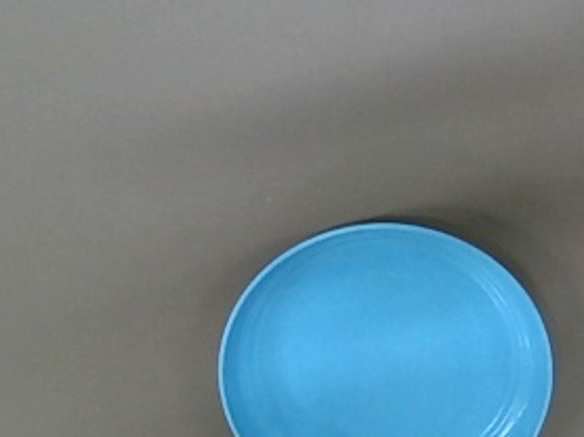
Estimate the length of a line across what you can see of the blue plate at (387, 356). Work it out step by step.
Actual span ≈ 19.6 cm
Edge pixels: (219, 371), (551, 371)
Apparent span = 551 - 219 = 332 px
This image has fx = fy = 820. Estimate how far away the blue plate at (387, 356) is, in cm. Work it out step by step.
Distance = focal length · actual span / apparent span = 820 · 19.6 / 332 = 48.4 cm
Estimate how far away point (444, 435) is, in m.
0.51
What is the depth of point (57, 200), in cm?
47.4
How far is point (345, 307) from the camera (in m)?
0.49
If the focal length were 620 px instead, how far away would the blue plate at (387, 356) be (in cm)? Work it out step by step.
Distance = focal length · actual span / apparent span = 620 · 19.6 / 332 = 36.6 cm
